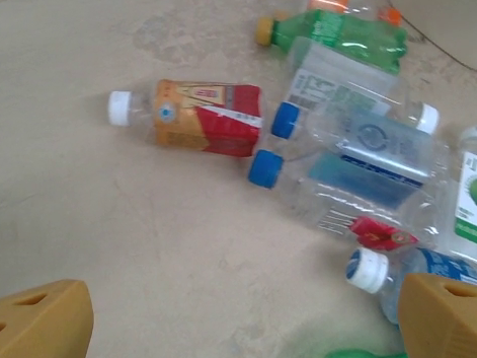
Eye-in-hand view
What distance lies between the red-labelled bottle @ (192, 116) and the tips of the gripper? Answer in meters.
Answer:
about 0.242 meters
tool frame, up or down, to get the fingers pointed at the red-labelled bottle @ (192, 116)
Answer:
down
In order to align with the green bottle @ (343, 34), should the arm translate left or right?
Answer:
right
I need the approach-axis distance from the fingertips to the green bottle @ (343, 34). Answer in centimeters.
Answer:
about 35.1 centimeters
